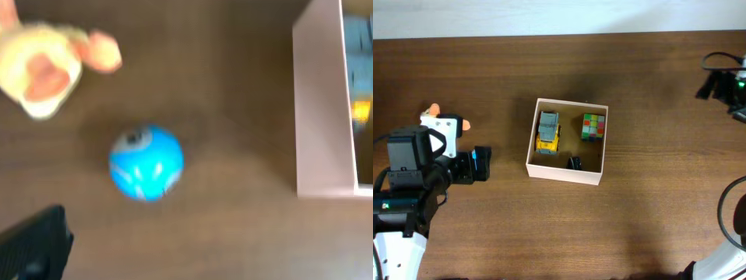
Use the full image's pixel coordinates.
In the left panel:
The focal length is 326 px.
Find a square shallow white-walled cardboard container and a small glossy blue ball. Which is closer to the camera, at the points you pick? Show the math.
Square shallow white-walled cardboard container: at (321, 105), depth ≈ 27.9 cm
Small glossy blue ball: at (147, 162), depth ≈ 24.3 cm
Depths: 24.3 < 27.9
Closer to the camera: small glossy blue ball
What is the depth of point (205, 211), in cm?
29.5
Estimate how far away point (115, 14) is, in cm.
33.7
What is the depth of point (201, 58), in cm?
33.8
